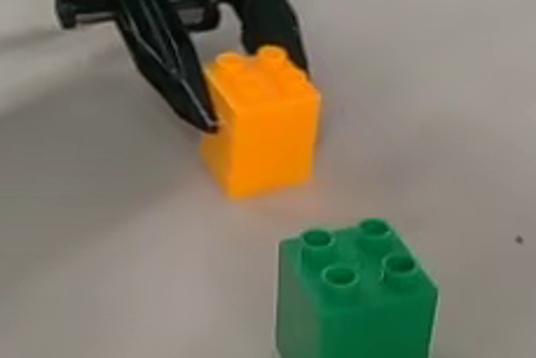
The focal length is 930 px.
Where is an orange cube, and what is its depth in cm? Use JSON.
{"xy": [260, 150], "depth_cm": 31.8}
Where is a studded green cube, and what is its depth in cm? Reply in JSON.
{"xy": [354, 314], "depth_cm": 22.5}
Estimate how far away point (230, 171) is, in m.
0.321
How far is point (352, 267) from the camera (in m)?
0.231
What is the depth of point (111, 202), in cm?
32.3
